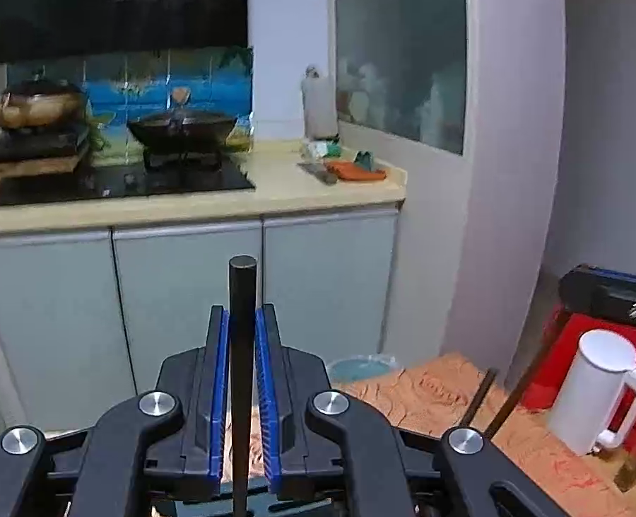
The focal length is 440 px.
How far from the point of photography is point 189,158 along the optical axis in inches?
48.17

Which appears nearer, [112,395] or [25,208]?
[25,208]

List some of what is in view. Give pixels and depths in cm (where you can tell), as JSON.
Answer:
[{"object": "rose-patterned table", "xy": [584, 480]}, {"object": "black chopstick", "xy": [241, 381], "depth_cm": 12.5}, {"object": "white kettle", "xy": [591, 395]}, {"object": "small glass", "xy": [633, 462]}]

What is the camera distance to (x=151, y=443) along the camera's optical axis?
0.069 m

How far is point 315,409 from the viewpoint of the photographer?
0.080m

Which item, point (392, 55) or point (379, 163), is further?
point (379, 163)

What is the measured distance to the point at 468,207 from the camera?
926 mm

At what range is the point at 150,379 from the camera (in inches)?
44.80

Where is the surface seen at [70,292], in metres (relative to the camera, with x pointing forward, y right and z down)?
(0.956, -0.607, 0.097)

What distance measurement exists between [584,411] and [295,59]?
1412 mm

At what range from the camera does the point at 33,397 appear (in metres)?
1.037

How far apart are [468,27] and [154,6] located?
37.07 inches

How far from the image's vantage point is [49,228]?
2.883 ft

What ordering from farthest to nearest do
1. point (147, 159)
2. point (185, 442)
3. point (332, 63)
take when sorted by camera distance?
point (332, 63) → point (147, 159) → point (185, 442)

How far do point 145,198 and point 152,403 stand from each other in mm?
1014

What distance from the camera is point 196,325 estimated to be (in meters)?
1.116

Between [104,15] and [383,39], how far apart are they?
865 mm

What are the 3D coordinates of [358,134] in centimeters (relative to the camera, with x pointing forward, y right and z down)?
(139.5, 14.1, -40.1)
